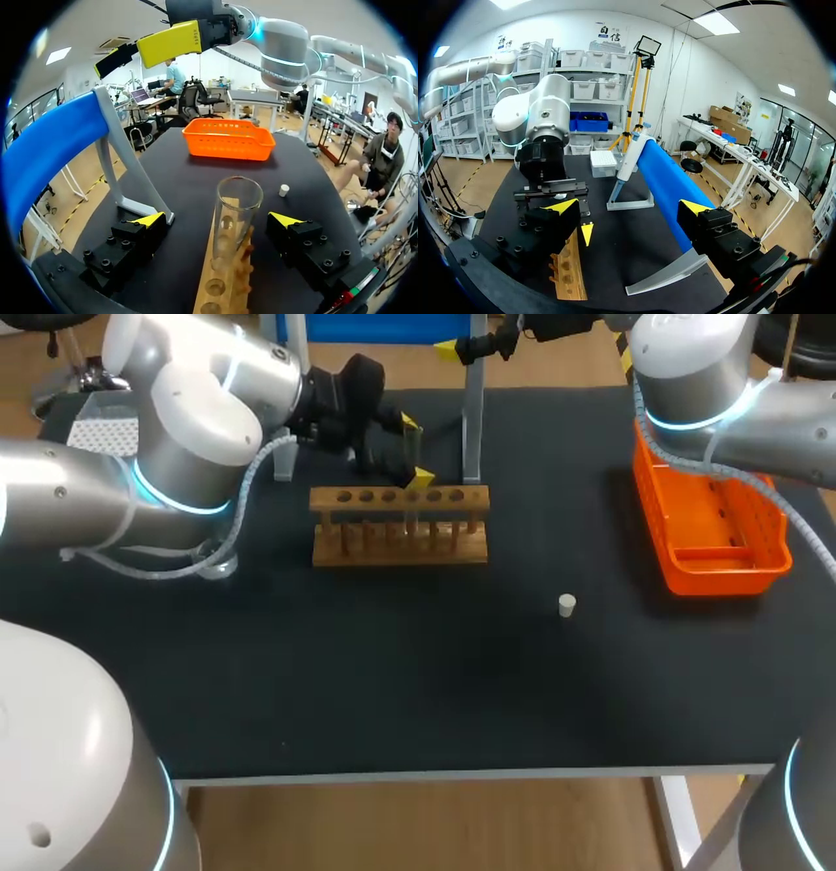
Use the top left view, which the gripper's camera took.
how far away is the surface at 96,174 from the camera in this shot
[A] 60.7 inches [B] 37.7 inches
A
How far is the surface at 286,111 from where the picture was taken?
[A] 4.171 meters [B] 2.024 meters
A
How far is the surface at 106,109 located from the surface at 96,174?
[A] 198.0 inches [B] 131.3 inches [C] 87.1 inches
C
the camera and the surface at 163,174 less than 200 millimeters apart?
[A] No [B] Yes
A
